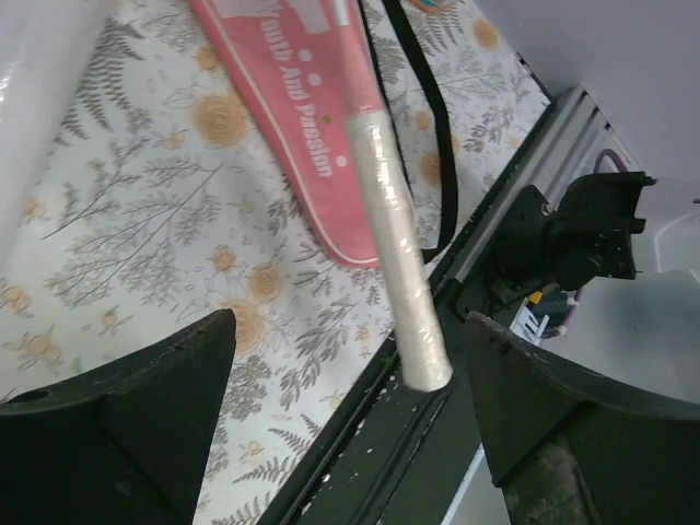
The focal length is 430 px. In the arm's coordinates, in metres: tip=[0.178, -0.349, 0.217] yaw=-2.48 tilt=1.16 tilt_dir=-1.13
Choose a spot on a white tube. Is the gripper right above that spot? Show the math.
White tube: at (49, 37)
Where the gripper would land: (228, 347)
Error right in the picture ≈ -0.133 m
Error up in the picture ≈ 0.179 m
Picture right, in the arm's axes = (cos(yaw), sin(yaw)) = (cos(-2.48), sin(-2.48)) = (-0.789, -0.614)
Picture up, in the arm's axes = (-sin(yaw), cos(yaw)) = (0.614, -0.789)
Move = error right × picture right + error up × picture up = -0.133 × (-0.789, -0.614) + 0.179 × (0.614, -0.789) = (0.215, -0.060) m
Goal = tip + move = (0.178, -0.349) + (0.215, -0.060) = (0.393, -0.409) m
Length of the move = √(0.215² + (-0.060)²) = 0.223 m
Lined up (within 0.02 m)? 0.223 ≥ 0.02, so no
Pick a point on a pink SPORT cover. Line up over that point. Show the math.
Pink SPORT cover: at (278, 46)
Where the gripper would land: (228, 347)
Error right in the picture ≈ 0.019 m
Error up in the picture ≈ 0.263 m
Picture right, in the arm's axes = (cos(yaw), sin(yaw)) = (cos(-2.48), sin(-2.48)) = (-0.789, -0.614)
Picture up, in the arm's axes = (-sin(yaw), cos(yaw)) = (0.614, -0.789)
Move = error right × picture right + error up × picture up = 0.019 × (-0.789, -0.614) + 0.263 × (0.614, -0.789) = (0.146, -0.219) m
Goal = tip + move = (0.178, -0.349) + (0.146, -0.219) = (0.324, -0.568) m
Length of the move = √(0.146² + (-0.219)²) = 0.263 m
Lined up to begin with (within 0.02 m)? 0.263 ≥ 0.02, so no
